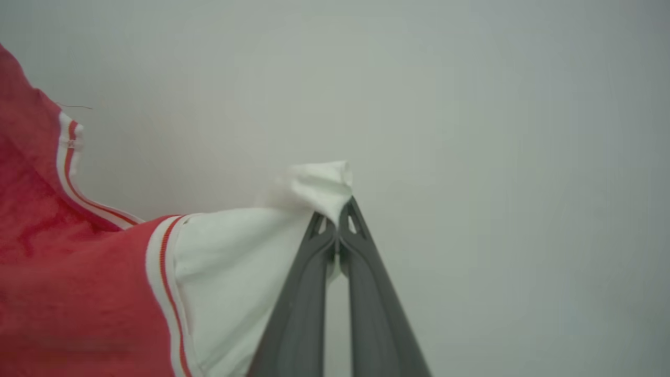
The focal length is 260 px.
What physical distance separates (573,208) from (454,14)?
0.890 ft

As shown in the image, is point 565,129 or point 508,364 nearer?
point 565,129

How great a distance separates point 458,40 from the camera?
10.99 inches

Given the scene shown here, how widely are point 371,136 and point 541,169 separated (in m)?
0.207

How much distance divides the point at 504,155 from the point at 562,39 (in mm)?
139

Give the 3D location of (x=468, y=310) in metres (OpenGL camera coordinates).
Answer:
(0.186, -0.173, -0.346)

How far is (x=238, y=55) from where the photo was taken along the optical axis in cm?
30.3

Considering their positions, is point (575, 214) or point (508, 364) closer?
point (575, 214)

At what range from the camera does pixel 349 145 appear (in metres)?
0.315

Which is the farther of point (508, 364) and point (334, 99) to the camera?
point (508, 364)

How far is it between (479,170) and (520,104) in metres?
0.087

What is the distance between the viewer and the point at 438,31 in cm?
27.9

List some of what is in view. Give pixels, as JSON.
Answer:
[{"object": "garment", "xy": [68, 292]}]

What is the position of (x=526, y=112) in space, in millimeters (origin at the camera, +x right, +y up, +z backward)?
(222, 84, -286)

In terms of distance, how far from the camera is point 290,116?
31.2cm

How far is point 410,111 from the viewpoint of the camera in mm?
300

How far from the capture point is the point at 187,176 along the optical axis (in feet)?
1.127

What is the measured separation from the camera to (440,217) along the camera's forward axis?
0.324 meters
